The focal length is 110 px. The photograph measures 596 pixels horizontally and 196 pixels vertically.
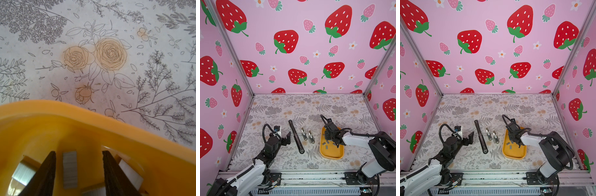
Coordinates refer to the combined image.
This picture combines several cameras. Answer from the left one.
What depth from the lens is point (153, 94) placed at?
0.453 ft

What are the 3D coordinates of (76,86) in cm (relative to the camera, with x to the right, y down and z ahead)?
(-2.4, -1.2, 11.5)

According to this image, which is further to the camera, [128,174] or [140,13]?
[140,13]

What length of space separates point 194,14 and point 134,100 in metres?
0.152

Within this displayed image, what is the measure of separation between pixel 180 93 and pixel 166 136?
53 millimetres

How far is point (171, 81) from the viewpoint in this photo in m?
0.148

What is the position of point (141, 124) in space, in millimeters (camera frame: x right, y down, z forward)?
(44, 26, 128)

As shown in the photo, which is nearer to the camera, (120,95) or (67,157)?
(67,157)

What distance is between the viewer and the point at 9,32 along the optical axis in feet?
0.339

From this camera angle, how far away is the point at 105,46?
0.131 meters

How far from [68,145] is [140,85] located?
0.100 meters

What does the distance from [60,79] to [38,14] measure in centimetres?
7.7

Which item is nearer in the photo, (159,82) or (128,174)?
(128,174)

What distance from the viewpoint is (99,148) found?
110 millimetres

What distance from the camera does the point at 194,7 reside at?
17.8 cm

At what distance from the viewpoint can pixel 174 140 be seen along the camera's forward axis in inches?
5.36

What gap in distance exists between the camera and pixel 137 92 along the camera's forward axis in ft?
0.437
